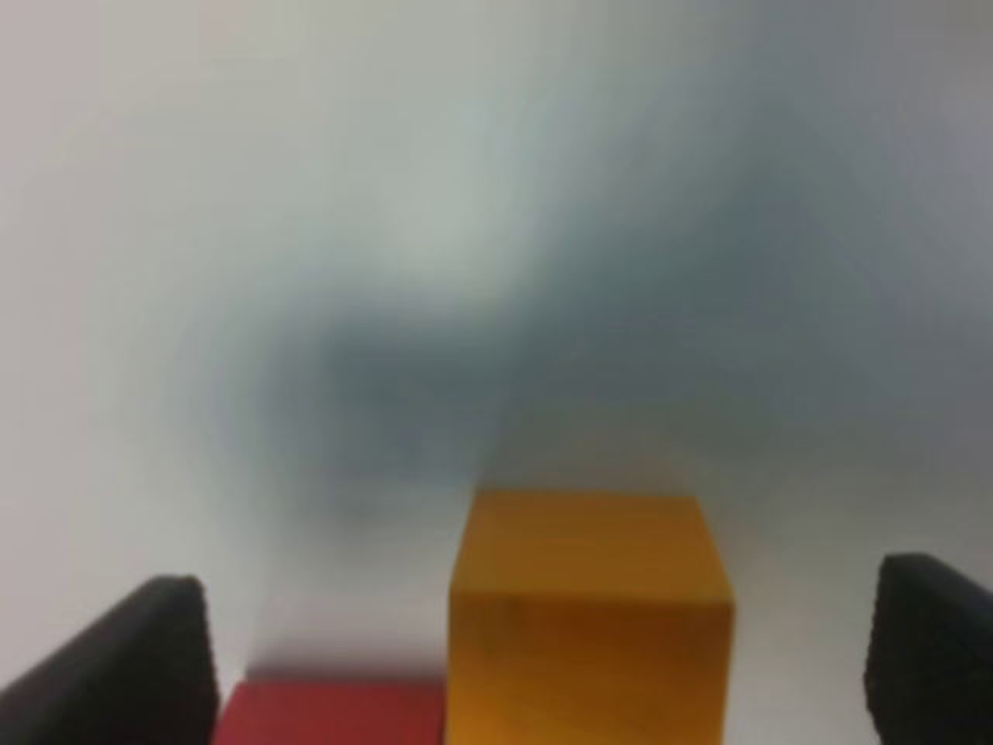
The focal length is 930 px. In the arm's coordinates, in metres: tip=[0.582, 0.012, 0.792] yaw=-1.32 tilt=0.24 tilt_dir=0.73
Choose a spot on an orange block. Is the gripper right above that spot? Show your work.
Orange block: pixel (591, 604)
Going straight down, the gripper lands at: (530, 611)
Error right in the image ≈ 0.008 m
Error up in the image ≈ 0.002 m
Image right, in the arm's axes = (cos(yaw), sin(yaw)) = (cos(-1.32), sin(-1.32)) = (0.248, -0.969)
Image up, in the arm's axes = (-sin(yaw), cos(yaw)) = (0.969, 0.248)
Move = error right * image right + error up * image up = 0.008 * (0.248, -0.969) + 0.002 * (0.969, 0.248) = (0.004, -0.007) m
New position = tip + move = (0.582, 0.012) + (0.004, -0.007) = (0.586, 0.005) m
Length of the move = sqrt(0.004^2 + (-0.007)^2) = 0.008 m
Lined up (within 0.02 m)? 0.008 < 0.02, so yes
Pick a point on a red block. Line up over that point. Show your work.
Red block: pixel (270, 713)
Going straight down, the gripper lands at: (530, 611)
Error right in the image ≈ -0.047 m
Error up in the image ≈ -0.035 m
Image right, in the arm's axes = (cos(yaw), sin(yaw)) = (cos(-1.32), sin(-1.32)) = (0.248, -0.969)
Image up, in the arm's axes = (-sin(yaw), cos(yaw)) = (0.969, 0.248)
Move = error right * image right + error up * image up = -0.047 * (0.248, -0.969) + (-0.035) * (0.969, 0.248) = (-0.046, 0.037) m
New position = tip + move = (0.582, 0.012) + (-0.046, 0.037) = (0.536, 0.049) m
Length of the move = sqrt((-0.046)^2 + 0.037^2) = 0.059 m
Lined up before the move (within 0.02 m)? 0.059 >= 0.02, so no
